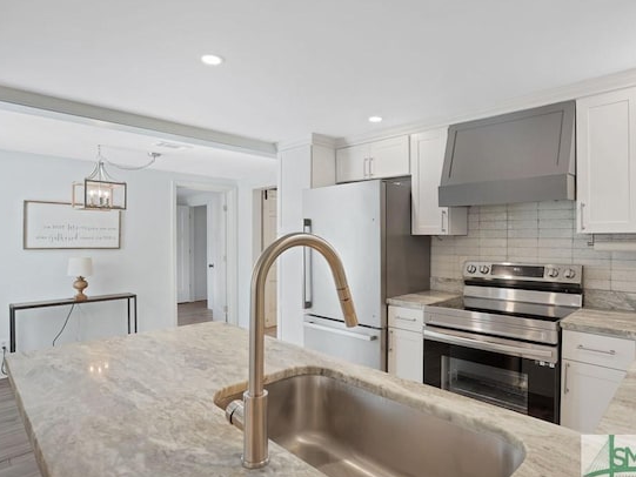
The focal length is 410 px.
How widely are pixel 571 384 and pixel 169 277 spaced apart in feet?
14.4

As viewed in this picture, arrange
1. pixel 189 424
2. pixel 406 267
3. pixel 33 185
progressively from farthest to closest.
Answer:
pixel 33 185 → pixel 406 267 → pixel 189 424

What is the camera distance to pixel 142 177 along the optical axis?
192 inches

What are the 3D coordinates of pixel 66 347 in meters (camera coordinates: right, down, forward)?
(-1.04, 0.45, 1.72)

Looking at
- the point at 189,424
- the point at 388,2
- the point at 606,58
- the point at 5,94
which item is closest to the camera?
the point at 189,424

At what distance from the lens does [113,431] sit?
38.4 inches

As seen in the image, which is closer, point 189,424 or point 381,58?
point 189,424

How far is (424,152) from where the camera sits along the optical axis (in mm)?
3033

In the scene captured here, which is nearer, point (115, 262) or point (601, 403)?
point (601, 403)

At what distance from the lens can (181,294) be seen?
323 inches

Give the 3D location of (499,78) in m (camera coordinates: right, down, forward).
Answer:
(0.99, -0.88, 2.21)

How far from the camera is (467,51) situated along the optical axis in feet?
6.21

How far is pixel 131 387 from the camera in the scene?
1.26 metres

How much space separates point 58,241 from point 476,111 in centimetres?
418

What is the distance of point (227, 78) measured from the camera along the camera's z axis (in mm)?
2224

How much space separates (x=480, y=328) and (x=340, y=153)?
6.34 feet

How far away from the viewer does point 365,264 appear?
9.67 feet

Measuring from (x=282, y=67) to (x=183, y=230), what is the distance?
21.7ft

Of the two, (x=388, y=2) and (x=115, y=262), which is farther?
(x=115, y=262)

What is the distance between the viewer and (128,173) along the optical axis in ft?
15.7

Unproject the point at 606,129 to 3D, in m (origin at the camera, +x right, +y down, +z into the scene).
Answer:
(1.59, -0.60, 2.22)

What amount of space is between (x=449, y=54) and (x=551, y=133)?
0.93 meters

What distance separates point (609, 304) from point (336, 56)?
2.18 meters
